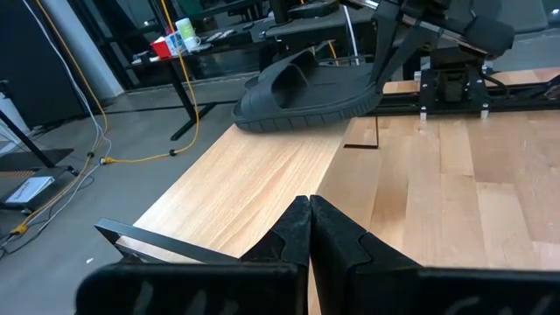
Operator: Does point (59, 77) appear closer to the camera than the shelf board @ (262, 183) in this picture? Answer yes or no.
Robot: No
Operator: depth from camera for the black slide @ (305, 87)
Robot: Around 43.5 cm
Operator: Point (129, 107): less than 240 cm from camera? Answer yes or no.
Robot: No
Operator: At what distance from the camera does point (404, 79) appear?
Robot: Around 83.1 cm
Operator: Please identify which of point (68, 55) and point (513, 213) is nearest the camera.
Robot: Point (513, 213)
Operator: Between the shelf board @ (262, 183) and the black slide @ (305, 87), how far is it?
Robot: Around 18.3 cm
